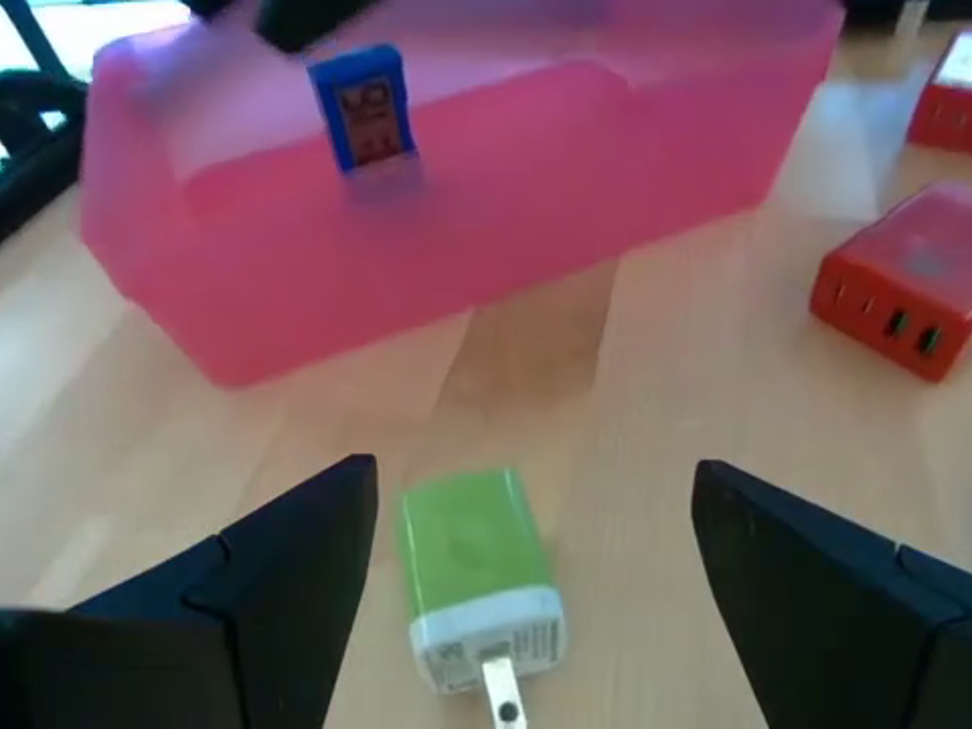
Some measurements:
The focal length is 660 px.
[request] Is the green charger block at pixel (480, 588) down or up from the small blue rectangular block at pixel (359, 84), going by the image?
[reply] Down
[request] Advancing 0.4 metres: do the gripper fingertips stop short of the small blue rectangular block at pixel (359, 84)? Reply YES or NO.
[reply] NO
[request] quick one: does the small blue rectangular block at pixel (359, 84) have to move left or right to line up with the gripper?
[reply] Right
